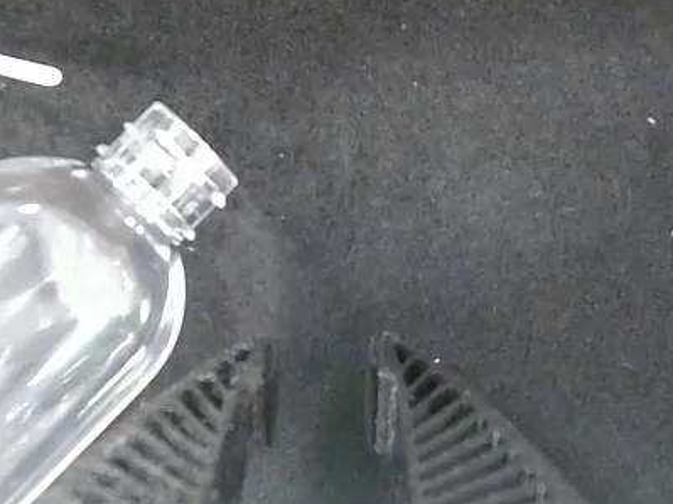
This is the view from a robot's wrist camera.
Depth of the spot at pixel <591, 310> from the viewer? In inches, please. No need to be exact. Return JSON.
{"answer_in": 6}
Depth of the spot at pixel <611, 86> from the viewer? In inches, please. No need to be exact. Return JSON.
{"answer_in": 6}
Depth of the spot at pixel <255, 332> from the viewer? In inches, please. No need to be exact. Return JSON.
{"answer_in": 6}
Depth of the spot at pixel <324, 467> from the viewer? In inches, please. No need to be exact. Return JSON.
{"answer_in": 6}
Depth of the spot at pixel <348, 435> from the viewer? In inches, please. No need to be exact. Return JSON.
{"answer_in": 6}
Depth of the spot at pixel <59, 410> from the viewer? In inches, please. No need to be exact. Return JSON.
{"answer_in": 6}
